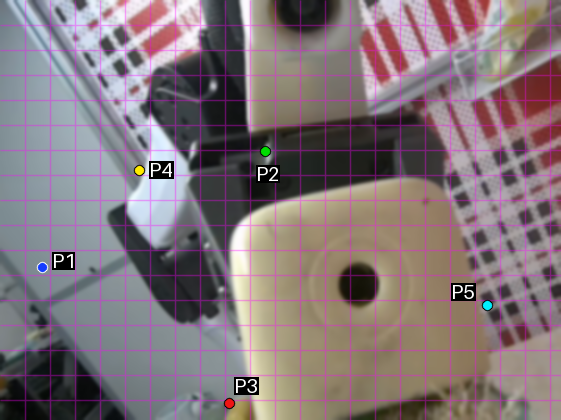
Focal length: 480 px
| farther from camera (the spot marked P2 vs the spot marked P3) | the spot marked P3 |
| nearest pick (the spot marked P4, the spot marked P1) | the spot marked P4 |
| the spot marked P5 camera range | 0.757 meters |
